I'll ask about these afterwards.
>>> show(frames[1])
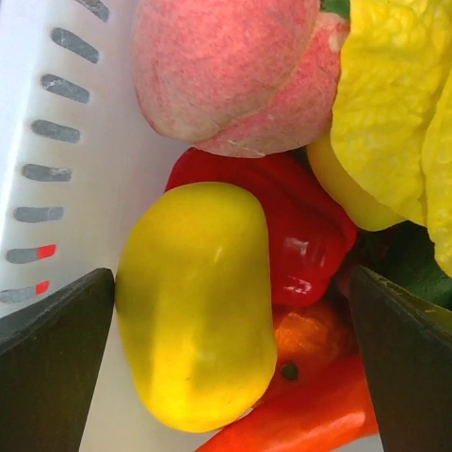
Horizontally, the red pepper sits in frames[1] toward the right.
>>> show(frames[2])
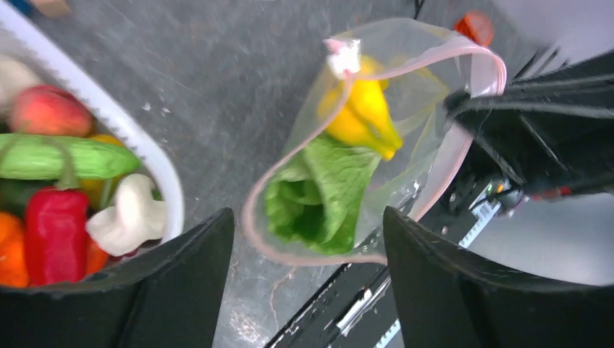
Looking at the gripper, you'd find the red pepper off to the left in this shot.
